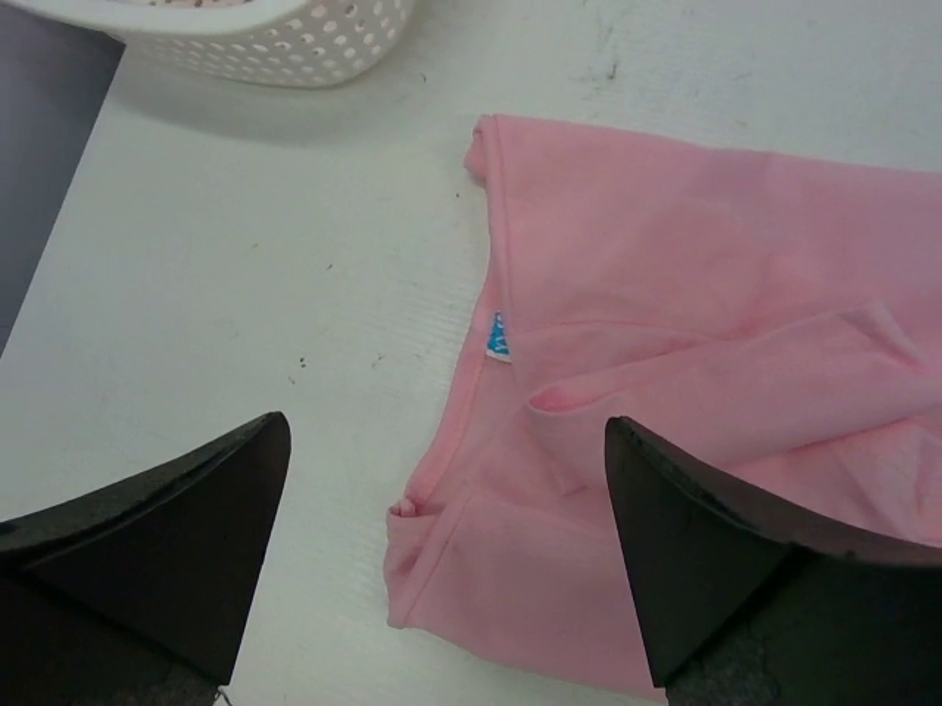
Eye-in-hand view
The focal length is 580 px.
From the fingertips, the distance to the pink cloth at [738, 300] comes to seventeen centimetres.
